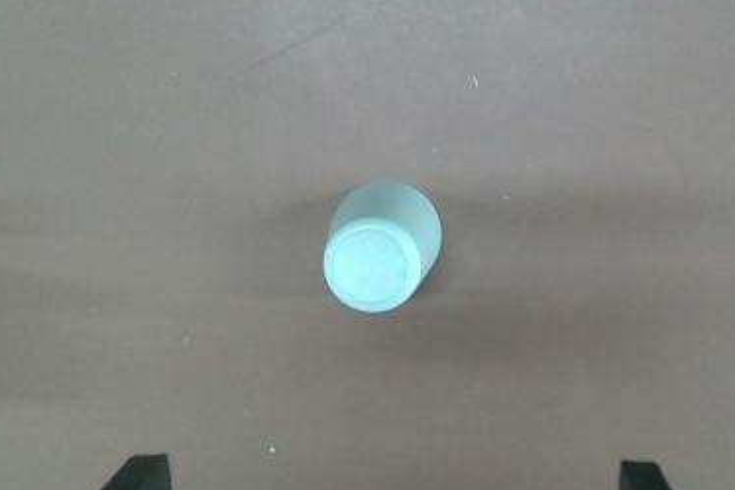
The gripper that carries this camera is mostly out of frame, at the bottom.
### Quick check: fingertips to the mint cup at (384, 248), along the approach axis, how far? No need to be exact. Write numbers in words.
two hundred seventy-two millimetres

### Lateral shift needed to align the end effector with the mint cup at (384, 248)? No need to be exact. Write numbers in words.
twenty-six millimetres left

